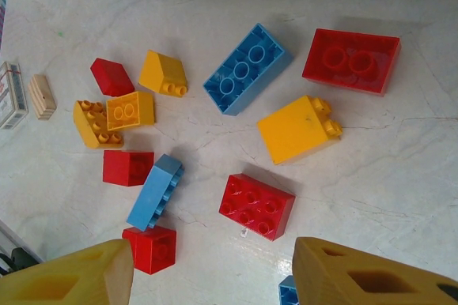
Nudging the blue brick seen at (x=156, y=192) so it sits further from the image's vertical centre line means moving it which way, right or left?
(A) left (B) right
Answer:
A
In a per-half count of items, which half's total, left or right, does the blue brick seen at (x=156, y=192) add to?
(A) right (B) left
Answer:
B
